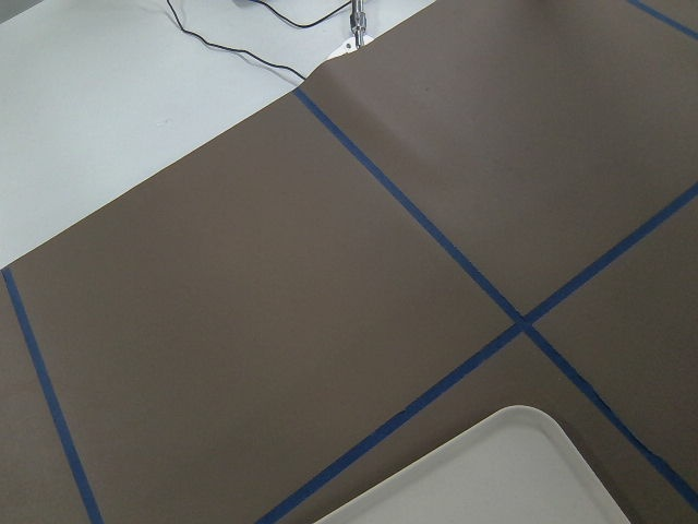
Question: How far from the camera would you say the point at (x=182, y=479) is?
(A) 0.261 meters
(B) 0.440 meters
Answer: B

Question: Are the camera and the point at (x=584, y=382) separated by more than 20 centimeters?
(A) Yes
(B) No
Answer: A

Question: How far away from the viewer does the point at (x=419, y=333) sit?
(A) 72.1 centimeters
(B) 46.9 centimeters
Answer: B

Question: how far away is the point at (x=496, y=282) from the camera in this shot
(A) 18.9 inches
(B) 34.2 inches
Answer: A

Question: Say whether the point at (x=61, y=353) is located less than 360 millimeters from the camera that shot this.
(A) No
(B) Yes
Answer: A

